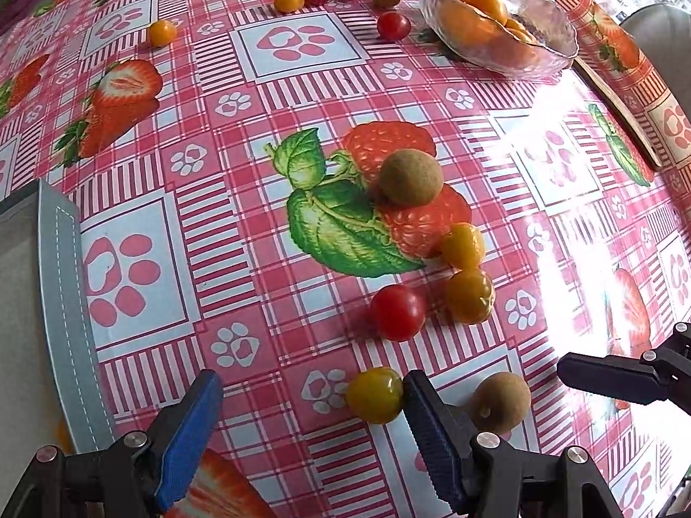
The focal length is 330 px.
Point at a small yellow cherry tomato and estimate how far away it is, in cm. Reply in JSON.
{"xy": [374, 395], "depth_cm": 10.9}
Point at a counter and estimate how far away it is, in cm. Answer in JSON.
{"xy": [414, 85], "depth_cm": 15.7}
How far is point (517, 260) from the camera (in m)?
0.14
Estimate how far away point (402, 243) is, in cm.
13.8
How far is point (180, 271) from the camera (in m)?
0.14
